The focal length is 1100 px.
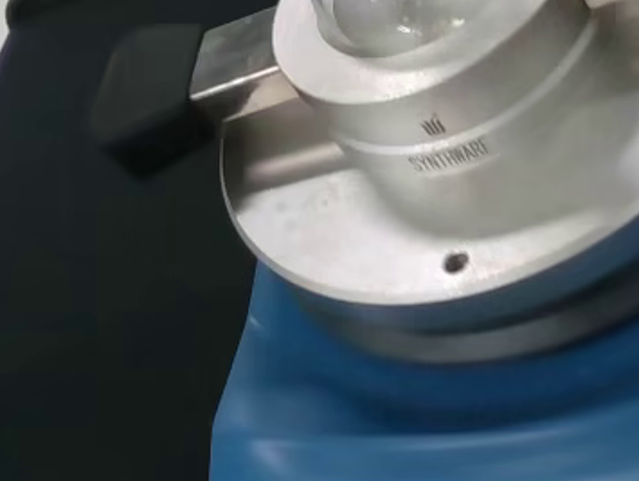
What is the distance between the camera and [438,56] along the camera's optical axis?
227 mm

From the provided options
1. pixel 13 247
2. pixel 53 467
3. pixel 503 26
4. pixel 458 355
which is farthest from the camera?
pixel 13 247

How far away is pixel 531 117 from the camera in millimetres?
231

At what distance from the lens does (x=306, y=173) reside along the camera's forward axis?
0.276 m

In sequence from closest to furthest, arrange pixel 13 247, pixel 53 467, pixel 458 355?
pixel 458 355 → pixel 53 467 → pixel 13 247

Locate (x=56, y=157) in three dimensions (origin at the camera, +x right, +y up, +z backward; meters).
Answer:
(-0.122, 0.039, -0.510)

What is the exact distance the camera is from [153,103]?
0.920 ft

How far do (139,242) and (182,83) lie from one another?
17.4 cm

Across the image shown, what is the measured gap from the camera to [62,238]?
1.544ft

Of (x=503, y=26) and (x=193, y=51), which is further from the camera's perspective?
(x=193, y=51)

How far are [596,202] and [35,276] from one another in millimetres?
296

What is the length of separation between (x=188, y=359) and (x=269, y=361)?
0.101 meters

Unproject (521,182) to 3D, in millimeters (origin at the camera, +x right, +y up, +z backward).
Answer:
(44, 12, -237)

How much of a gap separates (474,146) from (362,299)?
4.2 cm

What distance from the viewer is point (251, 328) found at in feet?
1.013

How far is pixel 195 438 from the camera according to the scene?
0.371 m

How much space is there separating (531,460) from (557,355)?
25 millimetres

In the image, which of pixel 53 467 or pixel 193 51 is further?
pixel 53 467

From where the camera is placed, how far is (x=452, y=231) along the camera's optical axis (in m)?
0.243

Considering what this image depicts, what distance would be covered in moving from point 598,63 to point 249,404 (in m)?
0.126

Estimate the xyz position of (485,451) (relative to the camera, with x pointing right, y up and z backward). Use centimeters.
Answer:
(3.7, -4.7, -24.8)

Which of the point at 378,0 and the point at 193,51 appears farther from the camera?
the point at 193,51

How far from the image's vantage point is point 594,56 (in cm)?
23.6
